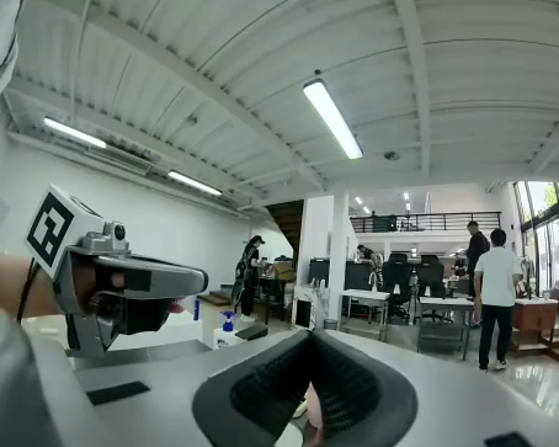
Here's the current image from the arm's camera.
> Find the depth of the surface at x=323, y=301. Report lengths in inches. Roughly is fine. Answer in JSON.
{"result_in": 125}
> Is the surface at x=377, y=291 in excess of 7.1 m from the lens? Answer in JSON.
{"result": false}
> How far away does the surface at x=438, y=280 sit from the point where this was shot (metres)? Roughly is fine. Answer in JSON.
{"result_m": 2.23}
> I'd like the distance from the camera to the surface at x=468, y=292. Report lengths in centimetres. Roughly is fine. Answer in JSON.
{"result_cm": 204}
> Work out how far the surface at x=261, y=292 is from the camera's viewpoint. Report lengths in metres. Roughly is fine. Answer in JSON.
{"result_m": 4.38}
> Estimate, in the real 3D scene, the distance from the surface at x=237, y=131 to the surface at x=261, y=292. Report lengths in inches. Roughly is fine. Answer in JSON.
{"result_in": 137}
